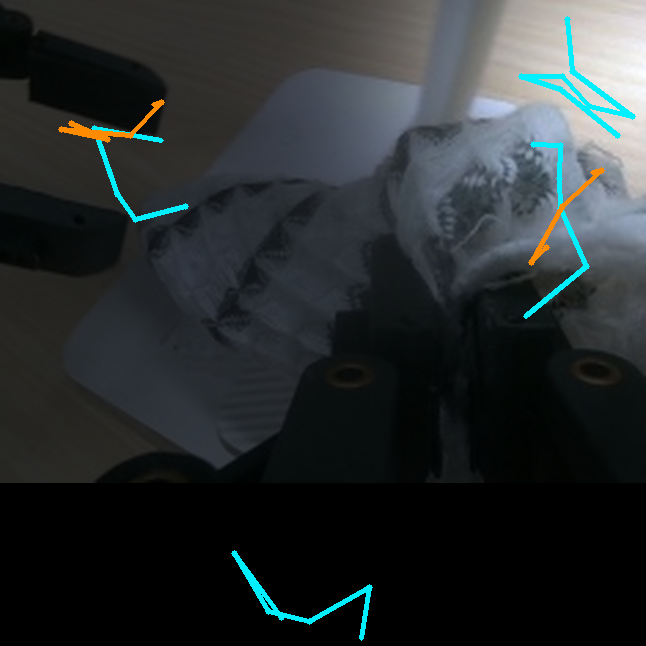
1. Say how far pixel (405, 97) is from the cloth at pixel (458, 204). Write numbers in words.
one hundred sixty-four millimetres
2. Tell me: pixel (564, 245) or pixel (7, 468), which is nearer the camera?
pixel (564, 245)
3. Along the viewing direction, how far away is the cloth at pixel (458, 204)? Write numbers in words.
ninety-seven millimetres
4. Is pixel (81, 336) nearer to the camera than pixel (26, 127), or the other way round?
pixel (81, 336)
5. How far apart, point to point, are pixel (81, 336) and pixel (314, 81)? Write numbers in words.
one hundred forty-seven millimetres
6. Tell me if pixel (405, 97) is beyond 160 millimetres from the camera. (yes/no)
yes
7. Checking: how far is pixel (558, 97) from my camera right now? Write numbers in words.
two hundred fifty-one millimetres
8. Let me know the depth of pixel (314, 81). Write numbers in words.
two hundred seventy-eight millimetres
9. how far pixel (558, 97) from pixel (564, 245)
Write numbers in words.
one hundred eighty-six millimetres
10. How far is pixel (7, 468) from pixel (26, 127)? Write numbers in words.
one hundred eighty-seven millimetres
